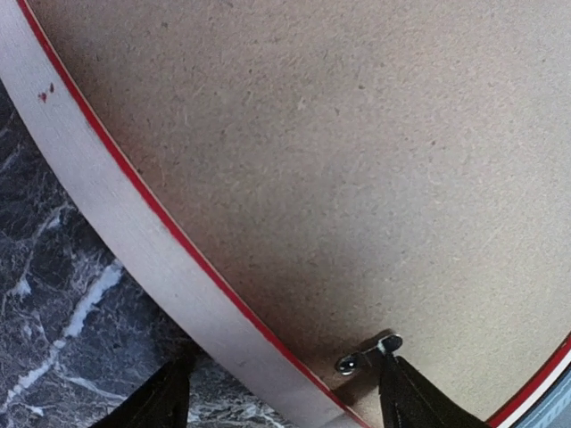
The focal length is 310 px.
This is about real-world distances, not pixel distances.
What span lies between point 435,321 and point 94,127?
0.126m

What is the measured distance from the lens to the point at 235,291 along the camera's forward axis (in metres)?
0.087

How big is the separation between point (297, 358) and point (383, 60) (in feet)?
0.318

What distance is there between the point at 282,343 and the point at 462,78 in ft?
0.344

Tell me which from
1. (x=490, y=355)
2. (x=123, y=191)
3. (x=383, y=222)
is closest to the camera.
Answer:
(x=123, y=191)

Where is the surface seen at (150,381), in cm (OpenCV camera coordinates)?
(-3.7, 4.8, 7.4)

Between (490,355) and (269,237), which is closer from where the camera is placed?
(269,237)

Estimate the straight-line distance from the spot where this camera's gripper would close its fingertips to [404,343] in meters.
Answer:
0.045

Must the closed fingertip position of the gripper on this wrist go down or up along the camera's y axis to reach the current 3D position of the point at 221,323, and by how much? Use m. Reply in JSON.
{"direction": "up", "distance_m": 0.025}

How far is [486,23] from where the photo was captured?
76 millimetres

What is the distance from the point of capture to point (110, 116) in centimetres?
7.3

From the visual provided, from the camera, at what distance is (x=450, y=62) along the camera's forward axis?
8.0 centimetres

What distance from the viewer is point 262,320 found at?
0.296ft

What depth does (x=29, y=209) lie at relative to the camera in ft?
0.263

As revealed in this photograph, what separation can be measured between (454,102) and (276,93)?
58 millimetres

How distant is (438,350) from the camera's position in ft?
0.340

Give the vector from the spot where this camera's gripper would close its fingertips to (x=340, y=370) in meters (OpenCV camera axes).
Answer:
(0.019, 0.000, 0.004)

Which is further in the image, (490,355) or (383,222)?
(490,355)

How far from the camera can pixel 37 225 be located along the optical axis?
82mm

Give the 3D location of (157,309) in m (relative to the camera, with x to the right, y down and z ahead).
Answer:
(-0.040, 0.031, 0.093)

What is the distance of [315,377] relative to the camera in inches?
3.77

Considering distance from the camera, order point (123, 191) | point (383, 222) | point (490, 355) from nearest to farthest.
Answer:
1. point (123, 191)
2. point (383, 222)
3. point (490, 355)

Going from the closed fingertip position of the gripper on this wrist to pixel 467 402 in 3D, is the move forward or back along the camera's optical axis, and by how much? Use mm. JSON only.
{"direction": "forward", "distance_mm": 25}

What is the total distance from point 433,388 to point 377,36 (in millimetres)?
100

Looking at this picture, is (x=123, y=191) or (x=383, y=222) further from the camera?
(x=383, y=222)

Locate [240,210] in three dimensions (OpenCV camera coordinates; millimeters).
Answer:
(-10, -1, 83)
